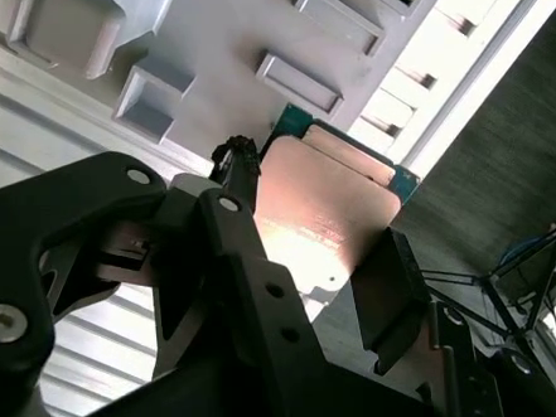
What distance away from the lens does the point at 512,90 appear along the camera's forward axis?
1153mm

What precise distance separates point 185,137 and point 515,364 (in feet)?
0.934

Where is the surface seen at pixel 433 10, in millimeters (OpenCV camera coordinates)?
(97, -124, 320)

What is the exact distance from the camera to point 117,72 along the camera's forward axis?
0.336 meters

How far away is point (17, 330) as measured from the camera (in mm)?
64

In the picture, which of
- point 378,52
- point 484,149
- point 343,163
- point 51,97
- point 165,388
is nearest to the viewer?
point 165,388

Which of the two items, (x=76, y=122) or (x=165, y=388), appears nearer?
(x=165, y=388)

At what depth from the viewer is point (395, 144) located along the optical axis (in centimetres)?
36.0

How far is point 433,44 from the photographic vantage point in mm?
330

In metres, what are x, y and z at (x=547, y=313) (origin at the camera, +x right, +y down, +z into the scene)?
(0.705, 0.273, 1.278)

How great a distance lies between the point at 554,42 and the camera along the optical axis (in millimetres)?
1105

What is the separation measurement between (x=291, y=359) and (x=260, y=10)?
0.930 ft

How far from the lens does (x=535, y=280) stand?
1320mm

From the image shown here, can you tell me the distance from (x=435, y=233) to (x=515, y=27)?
3.469 feet

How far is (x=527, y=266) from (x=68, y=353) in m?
1.198

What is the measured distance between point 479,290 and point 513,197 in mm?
256

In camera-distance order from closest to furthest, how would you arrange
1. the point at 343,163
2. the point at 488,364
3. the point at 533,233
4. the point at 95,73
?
the point at 488,364 → the point at 343,163 → the point at 95,73 → the point at 533,233

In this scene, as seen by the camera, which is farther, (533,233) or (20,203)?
(533,233)

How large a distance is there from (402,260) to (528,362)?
1.66 inches

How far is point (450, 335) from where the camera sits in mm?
109

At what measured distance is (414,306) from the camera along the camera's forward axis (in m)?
0.128

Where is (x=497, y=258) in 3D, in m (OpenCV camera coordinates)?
(0.607, 0.140, 1.368)

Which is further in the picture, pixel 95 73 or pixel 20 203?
pixel 95 73
